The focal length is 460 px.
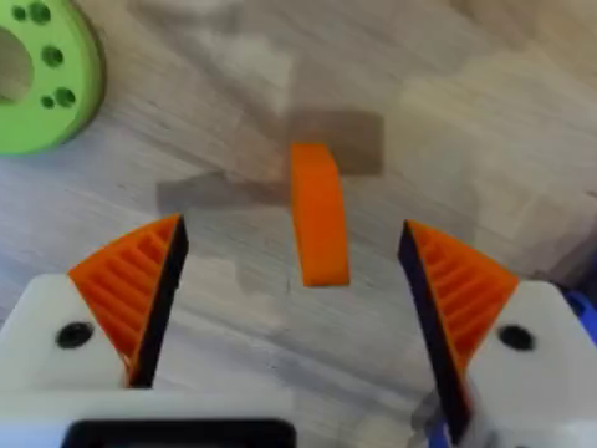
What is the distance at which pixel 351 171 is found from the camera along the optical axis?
0.270 metres

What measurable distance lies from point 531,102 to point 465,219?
3.06 inches

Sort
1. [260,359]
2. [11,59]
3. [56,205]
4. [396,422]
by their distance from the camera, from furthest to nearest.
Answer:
[396,422] → [260,359] → [56,205] → [11,59]

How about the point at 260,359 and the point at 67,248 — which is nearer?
the point at 67,248

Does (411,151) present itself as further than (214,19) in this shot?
Yes

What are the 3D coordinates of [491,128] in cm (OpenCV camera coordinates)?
(11.4, -5.6, 27.0)

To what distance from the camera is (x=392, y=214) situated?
0.927 ft

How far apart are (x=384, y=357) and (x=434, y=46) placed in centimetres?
20.5

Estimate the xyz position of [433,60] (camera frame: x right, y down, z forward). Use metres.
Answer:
(0.075, -0.091, 0.252)

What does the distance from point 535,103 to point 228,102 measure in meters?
0.178

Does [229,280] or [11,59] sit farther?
[229,280]

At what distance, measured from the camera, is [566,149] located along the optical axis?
279mm

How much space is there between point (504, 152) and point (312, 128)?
0.384 ft

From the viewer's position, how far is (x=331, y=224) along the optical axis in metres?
0.191

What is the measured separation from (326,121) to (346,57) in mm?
35

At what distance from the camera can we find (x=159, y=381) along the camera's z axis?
1.025 ft

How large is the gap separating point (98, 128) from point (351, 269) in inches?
6.80

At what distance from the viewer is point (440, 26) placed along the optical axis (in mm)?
247

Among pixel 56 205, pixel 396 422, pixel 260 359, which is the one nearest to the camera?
pixel 56 205

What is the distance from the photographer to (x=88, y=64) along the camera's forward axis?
21.8cm

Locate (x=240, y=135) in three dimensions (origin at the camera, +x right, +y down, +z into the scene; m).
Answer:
(-0.033, -0.050, 0.256)

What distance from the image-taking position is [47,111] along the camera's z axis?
222mm

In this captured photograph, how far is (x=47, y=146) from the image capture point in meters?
0.229
